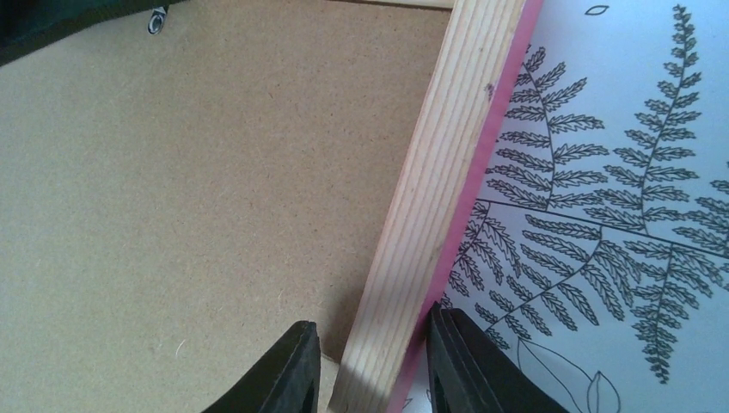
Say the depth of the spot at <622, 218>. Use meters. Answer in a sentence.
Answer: The camera sees the spot at <622, 218> at a depth of 0.081 m.
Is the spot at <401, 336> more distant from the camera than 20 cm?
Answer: nope
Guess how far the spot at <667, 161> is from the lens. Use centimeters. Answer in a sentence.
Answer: The spot at <667, 161> lies at roughly 7.8 cm from the camera.
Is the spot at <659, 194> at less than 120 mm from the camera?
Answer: yep
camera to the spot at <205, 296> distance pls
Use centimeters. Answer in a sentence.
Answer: The spot at <205, 296> sits 12.8 cm from the camera.
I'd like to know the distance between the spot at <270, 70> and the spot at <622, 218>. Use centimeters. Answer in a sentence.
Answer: The estimated distance from the spot at <622, 218> to the spot at <270, 70> is 10.6 cm.
